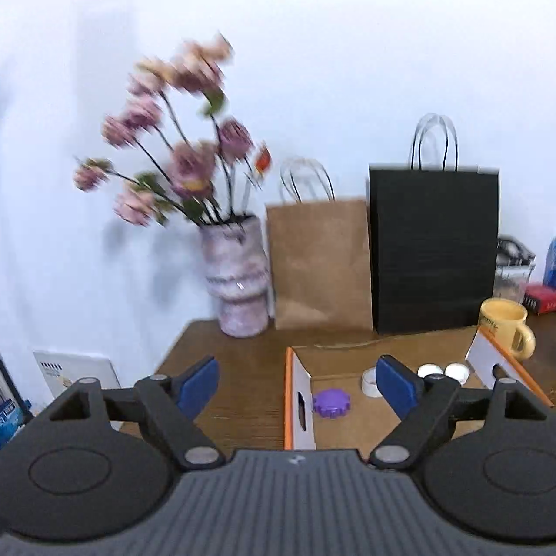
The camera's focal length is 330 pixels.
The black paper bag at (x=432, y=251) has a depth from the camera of 22.7 in.
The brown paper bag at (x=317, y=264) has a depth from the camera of 25.5 in.
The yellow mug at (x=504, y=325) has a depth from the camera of 18.9 in.
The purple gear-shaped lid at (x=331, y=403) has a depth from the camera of 17.2 in.
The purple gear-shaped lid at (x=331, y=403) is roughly 2.1 in across.
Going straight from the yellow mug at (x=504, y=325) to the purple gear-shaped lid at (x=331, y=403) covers 13.0 in.
